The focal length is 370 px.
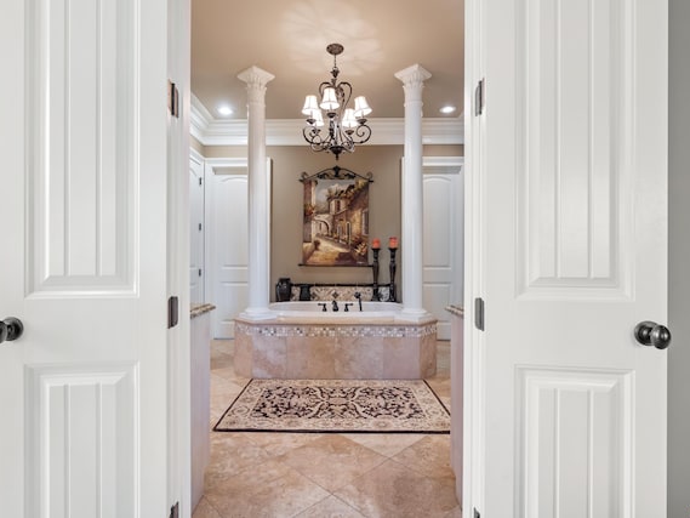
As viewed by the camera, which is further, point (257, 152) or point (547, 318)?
point (257, 152)

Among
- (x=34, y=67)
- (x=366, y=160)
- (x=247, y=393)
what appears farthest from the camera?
(x=366, y=160)

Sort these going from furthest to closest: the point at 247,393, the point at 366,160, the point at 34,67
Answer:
the point at 366,160
the point at 247,393
the point at 34,67

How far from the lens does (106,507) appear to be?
1.00 meters

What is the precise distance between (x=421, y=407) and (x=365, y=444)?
2.42 ft

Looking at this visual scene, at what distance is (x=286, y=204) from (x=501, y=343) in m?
4.36

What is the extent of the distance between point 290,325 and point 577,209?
9.12 feet

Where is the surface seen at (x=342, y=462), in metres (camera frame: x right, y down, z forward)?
(-0.02, 1.10, 2.02)

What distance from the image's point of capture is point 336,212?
5.07 meters

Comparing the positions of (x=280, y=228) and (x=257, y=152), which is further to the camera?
(x=280, y=228)

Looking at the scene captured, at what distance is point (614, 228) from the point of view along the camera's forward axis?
1.01 meters

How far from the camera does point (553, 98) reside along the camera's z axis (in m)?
1.03

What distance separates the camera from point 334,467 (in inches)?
77.7

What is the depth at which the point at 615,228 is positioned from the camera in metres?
1.01

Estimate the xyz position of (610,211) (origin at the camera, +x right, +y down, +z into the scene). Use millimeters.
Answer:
(704, -126, 1012)

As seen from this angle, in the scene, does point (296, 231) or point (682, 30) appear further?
point (296, 231)

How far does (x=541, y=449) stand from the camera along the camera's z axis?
3.40 feet

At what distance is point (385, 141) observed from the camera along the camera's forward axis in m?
5.07

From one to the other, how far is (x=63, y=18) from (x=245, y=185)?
4186 millimetres

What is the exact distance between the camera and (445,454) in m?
2.13

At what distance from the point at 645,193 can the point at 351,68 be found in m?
3.13

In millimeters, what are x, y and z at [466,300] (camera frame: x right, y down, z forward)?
(384, 131, 1198)

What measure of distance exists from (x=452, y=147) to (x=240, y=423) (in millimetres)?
4321
